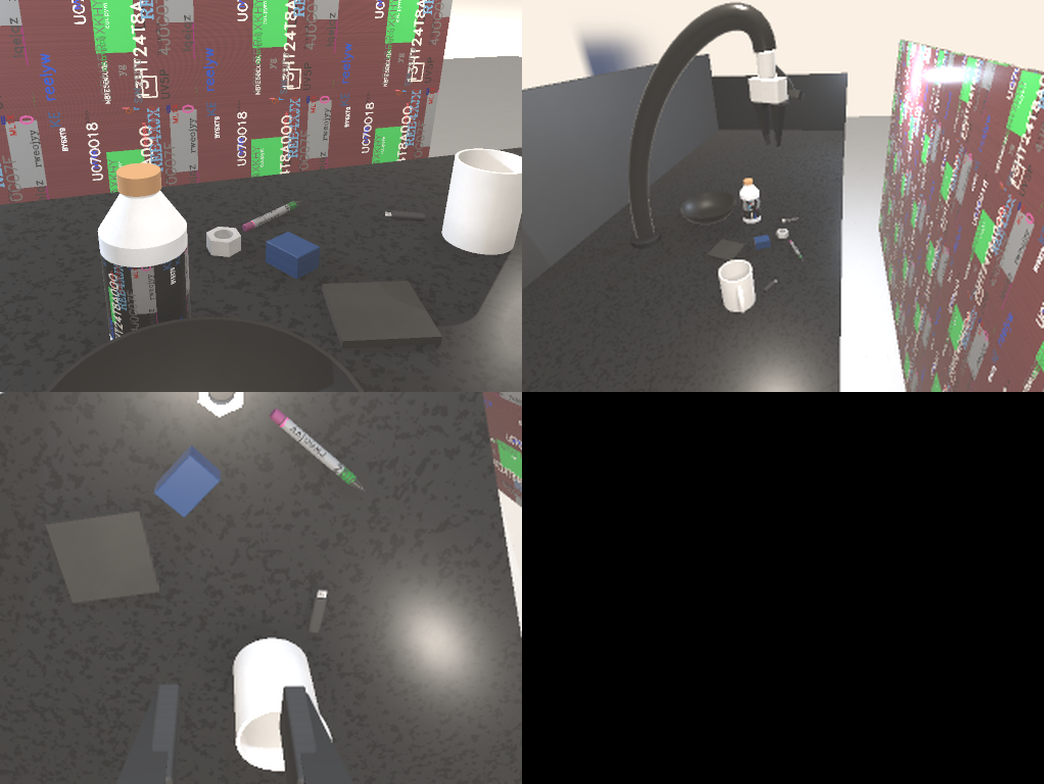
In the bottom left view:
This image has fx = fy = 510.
[request] What's the additional depth of the plug at [317, 610] compared with the block at [186, 482]? Measure in centimetres. Digits only.
[reply] 9.7
[request] Depth estimate for the nut at [216, 404], please. Measure in centimetres. Digits only.
[reply] 36.5
[request] the camera and the tile at [104, 554] less than 100 centimetres apart? Write 1 for yes and 0 for no.
[reply] 1
[request] What's the range from the camera to the pen at [316, 448]? Measure in centimetres. Digits only.
[reply] 39.8
[request] Say the depth of the mug at [263, 695]. Measure in centimetres. Digits only.
[reply] 44.6
